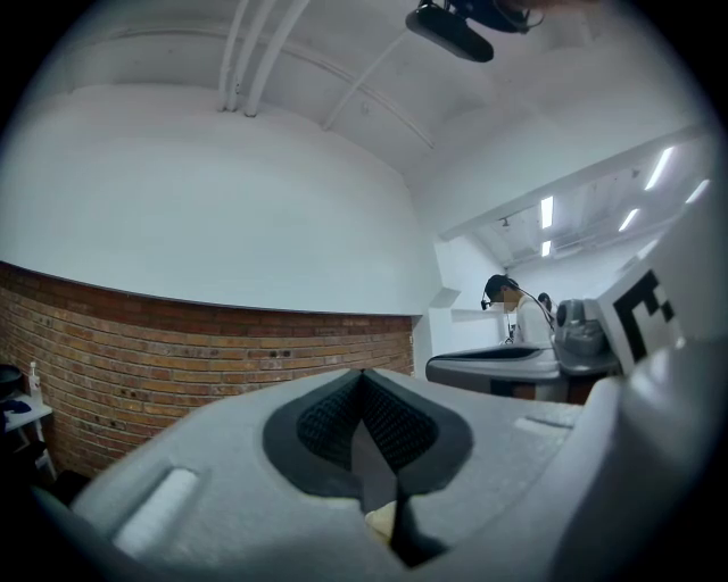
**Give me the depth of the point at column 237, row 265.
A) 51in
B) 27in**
B

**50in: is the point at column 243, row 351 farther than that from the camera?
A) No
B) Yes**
A

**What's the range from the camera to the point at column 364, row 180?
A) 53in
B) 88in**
A

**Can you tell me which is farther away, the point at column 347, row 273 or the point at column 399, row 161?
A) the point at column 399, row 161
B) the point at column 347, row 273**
A

